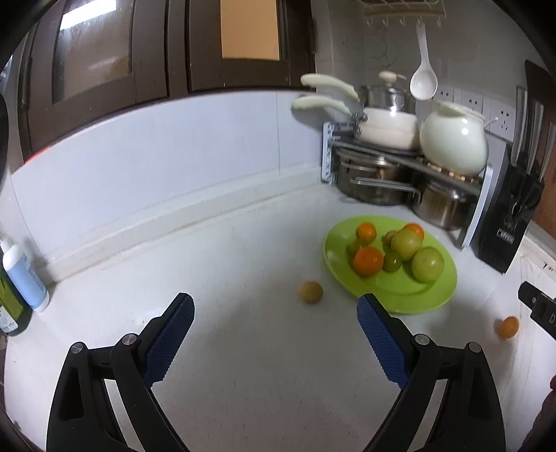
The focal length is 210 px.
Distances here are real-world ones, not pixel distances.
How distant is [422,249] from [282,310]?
20.6cm

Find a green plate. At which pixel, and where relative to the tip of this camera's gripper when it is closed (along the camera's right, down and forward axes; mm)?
[399,292], offset (162, 39, 109)

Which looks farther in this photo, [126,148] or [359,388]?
[126,148]

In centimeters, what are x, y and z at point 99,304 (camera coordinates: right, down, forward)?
(-27.5, 10.6, 23.6)

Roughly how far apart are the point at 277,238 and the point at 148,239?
254 millimetres

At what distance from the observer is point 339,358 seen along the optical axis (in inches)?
7.26

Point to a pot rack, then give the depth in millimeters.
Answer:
(408, 160), 339 millimeters

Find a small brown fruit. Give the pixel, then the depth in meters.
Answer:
(310, 292), 0.238 meters

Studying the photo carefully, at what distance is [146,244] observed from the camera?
14.34 inches

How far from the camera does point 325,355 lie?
0.189m

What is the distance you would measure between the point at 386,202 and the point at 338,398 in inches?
16.51

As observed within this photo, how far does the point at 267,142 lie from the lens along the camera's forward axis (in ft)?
1.453

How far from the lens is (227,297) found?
261 millimetres

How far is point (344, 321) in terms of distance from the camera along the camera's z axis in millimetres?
223

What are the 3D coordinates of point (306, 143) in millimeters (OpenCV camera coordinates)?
(77, -233, 501)

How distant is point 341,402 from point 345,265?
0.178 m

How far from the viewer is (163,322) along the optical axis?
7.9 cm

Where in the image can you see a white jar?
(453, 138)

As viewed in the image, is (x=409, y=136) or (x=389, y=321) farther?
(x=409, y=136)

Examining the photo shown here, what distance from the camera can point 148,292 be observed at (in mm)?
264

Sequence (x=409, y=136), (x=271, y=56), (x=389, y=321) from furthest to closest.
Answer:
(x=271, y=56), (x=409, y=136), (x=389, y=321)
